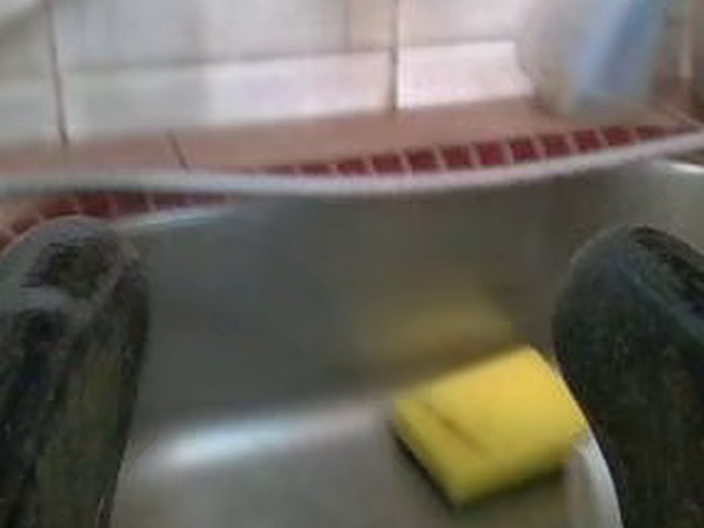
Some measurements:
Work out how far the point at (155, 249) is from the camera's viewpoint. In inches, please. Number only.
18.1
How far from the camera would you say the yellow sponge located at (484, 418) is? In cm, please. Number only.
51.9
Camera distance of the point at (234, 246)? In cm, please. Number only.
47.5
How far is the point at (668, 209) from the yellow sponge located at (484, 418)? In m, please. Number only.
0.148
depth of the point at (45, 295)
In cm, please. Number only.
8.0
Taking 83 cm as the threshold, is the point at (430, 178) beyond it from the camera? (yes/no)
no
